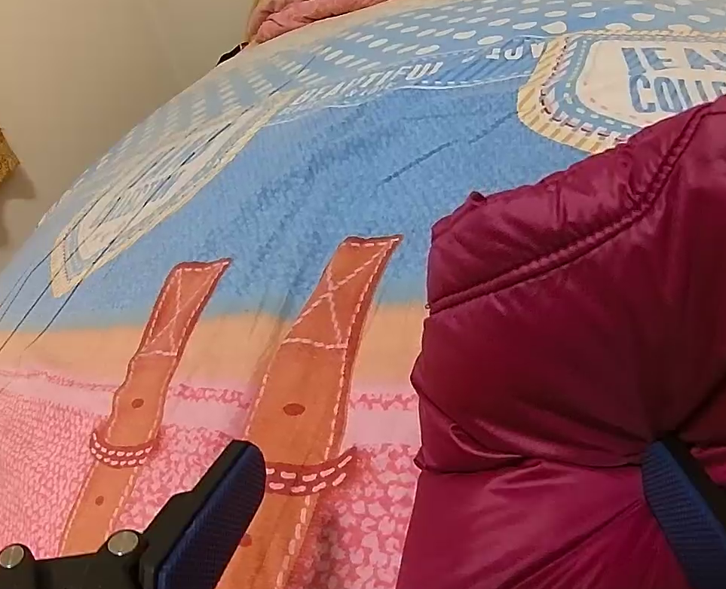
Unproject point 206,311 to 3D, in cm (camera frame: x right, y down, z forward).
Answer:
(-8.5, 0.9, 24.2)

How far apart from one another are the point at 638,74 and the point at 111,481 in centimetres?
42.6

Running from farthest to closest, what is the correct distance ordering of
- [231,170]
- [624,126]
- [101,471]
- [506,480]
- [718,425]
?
[231,170] > [624,126] > [101,471] > [506,480] > [718,425]

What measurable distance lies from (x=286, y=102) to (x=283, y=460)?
0.442 metres

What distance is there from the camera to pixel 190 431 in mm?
185

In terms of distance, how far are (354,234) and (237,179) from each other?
16.9 cm

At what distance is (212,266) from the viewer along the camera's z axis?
0.275 metres

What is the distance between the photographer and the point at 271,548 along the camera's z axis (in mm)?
134

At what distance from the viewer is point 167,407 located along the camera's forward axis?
0.201 metres

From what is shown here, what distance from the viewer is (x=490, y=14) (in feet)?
1.798

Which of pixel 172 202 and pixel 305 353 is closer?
pixel 305 353

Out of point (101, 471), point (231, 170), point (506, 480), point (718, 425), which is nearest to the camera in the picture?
point (718, 425)

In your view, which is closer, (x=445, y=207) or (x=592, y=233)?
(x=592, y=233)

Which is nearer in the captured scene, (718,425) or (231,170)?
(718,425)

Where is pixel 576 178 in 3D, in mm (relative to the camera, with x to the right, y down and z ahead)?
(40, -23, 80)

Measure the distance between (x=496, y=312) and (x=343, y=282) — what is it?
0.134 m

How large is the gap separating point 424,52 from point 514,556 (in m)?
0.510

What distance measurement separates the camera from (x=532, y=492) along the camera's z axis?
9.0 cm

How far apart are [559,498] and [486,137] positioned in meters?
0.234

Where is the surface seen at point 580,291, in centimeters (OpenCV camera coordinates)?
(4.0, -0.1, 7.8)

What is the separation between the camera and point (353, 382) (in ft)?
0.566

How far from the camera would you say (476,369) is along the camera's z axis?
9.4 cm

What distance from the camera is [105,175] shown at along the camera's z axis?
2.112ft
